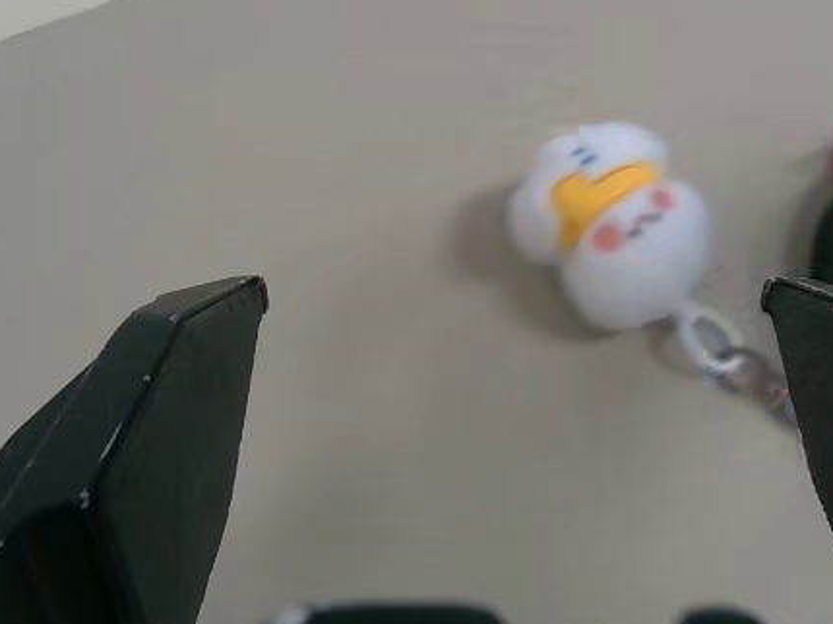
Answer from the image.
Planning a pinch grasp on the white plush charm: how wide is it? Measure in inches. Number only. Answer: 1.7
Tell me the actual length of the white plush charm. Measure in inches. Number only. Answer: 2.5
